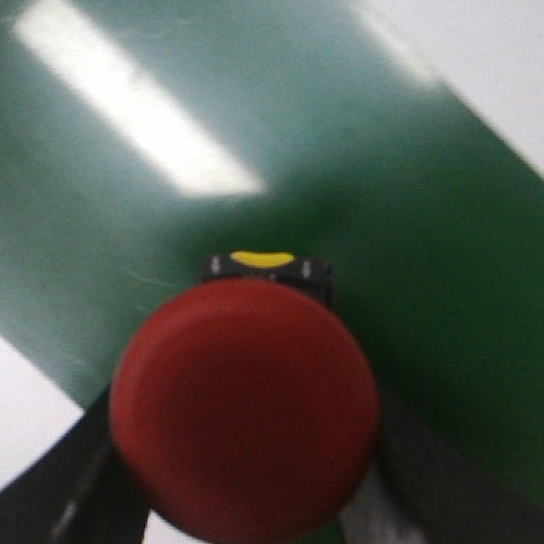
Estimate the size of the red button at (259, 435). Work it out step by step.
Physical span ≈ 3.7 cm
Edge pixels: (179, 295), (313, 529)
Span in the image = √((313 − 179)² + (529 − 295)²) = 270 px
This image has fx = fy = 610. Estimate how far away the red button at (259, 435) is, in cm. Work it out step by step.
Depth = focal length × physical span / span in the image = 610 × 3.7 / 270 = 8.4 cm
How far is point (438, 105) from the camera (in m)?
0.18
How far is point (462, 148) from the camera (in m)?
0.19
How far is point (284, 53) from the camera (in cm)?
18.7
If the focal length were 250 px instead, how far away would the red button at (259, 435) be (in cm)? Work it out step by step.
Depth = focal length × physical span / span in the image = 250 × 3.7 / 270 = 3.4 cm
